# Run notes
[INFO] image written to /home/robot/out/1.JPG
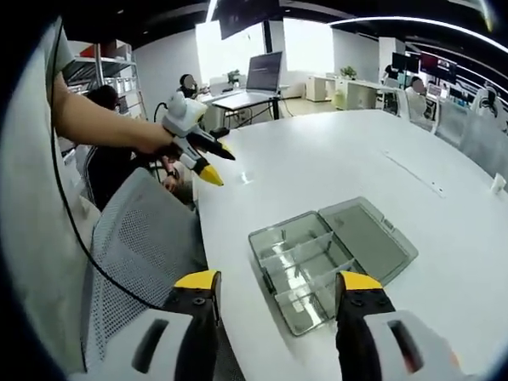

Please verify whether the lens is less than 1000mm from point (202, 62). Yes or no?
No.
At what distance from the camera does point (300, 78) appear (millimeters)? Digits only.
3707
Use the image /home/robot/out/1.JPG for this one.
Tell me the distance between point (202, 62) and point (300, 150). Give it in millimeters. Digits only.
3840
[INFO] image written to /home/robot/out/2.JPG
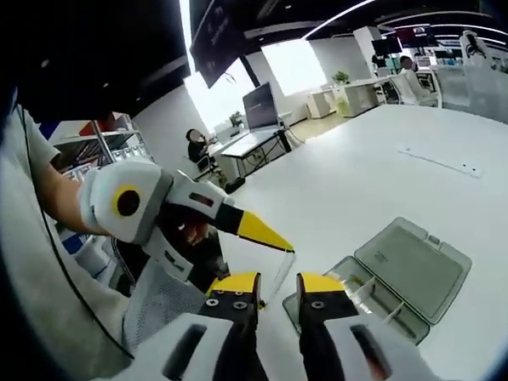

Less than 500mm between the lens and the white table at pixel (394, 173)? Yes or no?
Yes.
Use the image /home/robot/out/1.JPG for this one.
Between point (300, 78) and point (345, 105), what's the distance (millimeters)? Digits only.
1396
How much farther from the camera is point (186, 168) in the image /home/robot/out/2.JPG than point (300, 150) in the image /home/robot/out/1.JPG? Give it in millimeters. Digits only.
3475
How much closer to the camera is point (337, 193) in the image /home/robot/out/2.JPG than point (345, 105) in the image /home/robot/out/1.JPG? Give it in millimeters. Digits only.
2732
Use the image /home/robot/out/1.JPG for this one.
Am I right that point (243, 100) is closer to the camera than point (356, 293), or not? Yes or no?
No.
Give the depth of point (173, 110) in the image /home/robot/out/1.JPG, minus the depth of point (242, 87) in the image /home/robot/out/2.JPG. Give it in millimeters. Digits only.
-3277
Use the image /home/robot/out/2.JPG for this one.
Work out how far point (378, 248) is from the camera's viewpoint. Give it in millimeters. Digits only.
206
